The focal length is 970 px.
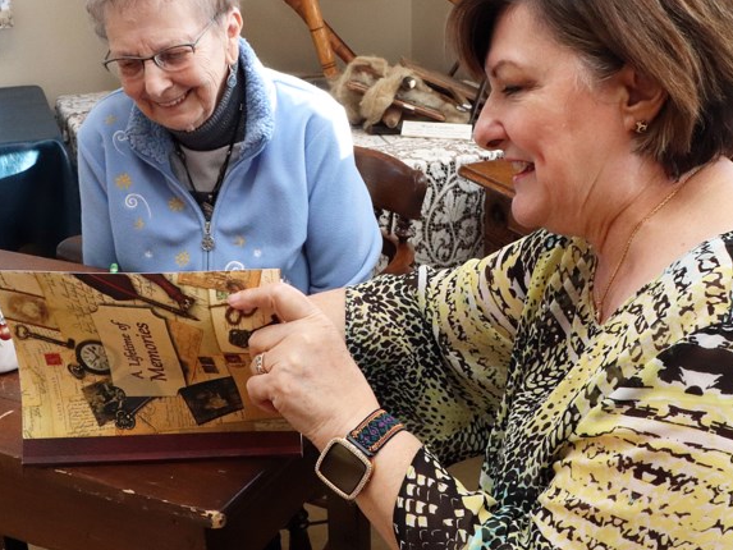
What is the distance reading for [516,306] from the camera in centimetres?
114

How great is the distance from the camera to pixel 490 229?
2.37m

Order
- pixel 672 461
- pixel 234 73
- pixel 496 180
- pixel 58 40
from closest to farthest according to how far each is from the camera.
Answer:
pixel 672 461 < pixel 234 73 < pixel 496 180 < pixel 58 40

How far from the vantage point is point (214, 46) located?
60.4 inches

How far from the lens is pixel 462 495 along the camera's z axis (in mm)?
878

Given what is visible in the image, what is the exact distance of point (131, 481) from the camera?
1.02 m

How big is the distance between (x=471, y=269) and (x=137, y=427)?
17.3 inches

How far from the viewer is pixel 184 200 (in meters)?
1.59

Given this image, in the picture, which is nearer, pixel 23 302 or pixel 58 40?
pixel 23 302

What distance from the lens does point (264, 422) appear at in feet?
3.47

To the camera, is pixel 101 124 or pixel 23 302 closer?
pixel 23 302

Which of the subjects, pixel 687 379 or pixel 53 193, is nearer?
pixel 687 379

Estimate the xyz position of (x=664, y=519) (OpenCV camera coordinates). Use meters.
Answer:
(0.22, 0.18, 0.73)

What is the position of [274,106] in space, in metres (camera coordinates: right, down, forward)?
(-0.15, -0.28, 1.58)

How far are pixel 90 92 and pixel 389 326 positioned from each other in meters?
2.58

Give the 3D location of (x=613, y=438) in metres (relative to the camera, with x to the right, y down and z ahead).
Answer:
(0.20, 0.13, 0.77)

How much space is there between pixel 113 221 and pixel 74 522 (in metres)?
0.65

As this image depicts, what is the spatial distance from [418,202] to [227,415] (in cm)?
81

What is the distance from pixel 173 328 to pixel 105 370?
11 cm

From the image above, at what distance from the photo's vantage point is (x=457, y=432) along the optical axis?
1.27 metres

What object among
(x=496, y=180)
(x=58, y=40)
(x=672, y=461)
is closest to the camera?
(x=672, y=461)

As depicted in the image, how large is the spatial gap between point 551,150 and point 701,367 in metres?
0.27

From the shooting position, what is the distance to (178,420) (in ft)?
3.47
